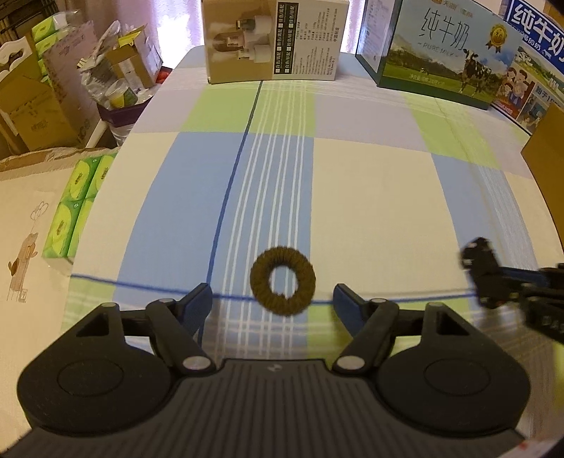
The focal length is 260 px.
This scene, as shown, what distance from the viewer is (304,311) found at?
17.7 cm

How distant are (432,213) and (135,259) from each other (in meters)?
0.272

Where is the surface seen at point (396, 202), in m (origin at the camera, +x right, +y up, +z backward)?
(0.116, 0.021, -0.230)

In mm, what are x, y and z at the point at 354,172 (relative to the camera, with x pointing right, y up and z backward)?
(78, 51, -246)

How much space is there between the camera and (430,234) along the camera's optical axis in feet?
0.696

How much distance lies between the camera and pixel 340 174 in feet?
0.798

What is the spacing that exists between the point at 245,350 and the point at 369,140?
248 mm

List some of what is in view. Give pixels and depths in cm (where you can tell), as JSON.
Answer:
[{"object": "hair tie", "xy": [282, 285]}, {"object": "checked cloth", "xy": [370, 197], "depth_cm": 23.1}]

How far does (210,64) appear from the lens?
296 millimetres

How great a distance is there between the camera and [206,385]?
0.169 feet

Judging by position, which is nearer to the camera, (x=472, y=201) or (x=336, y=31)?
(x=472, y=201)

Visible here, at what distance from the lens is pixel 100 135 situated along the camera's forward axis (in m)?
0.787

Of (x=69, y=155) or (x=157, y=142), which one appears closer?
(x=157, y=142)

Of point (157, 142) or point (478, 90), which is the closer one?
point (157, 142)

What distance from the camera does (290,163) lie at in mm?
248

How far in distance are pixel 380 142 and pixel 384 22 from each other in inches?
8.09

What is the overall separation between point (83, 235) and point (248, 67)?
287 millimetres

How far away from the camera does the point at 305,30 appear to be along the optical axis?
0.885 feet
